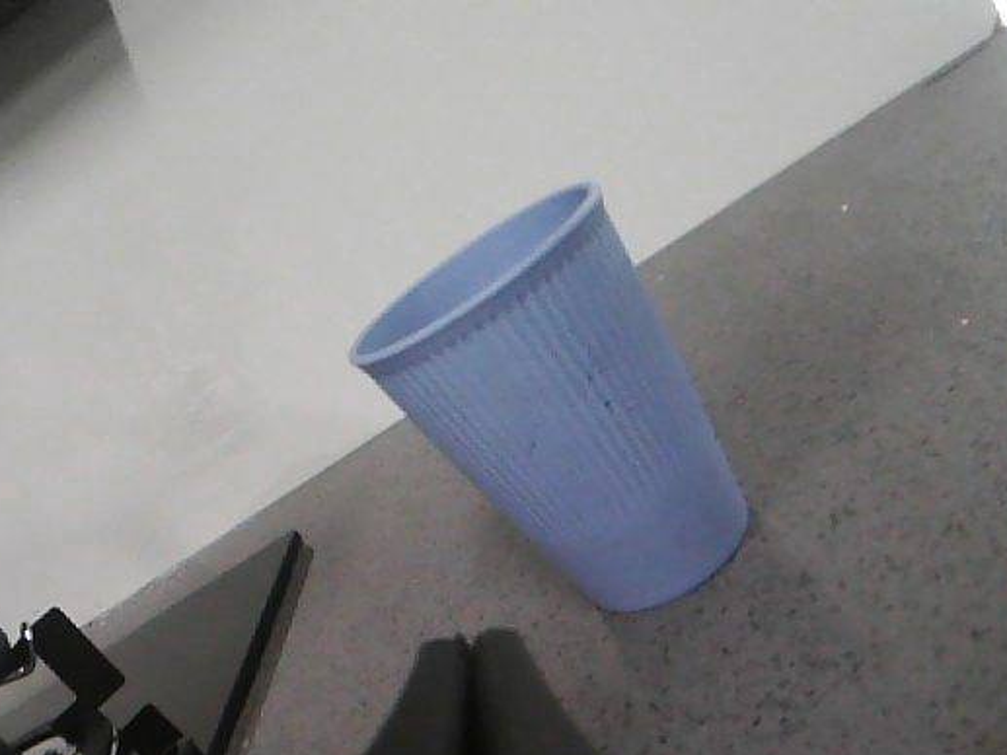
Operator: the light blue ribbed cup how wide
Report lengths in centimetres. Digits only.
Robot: 6.4
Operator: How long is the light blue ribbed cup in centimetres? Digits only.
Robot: 12.3
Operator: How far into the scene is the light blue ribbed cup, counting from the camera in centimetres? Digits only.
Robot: 23.2
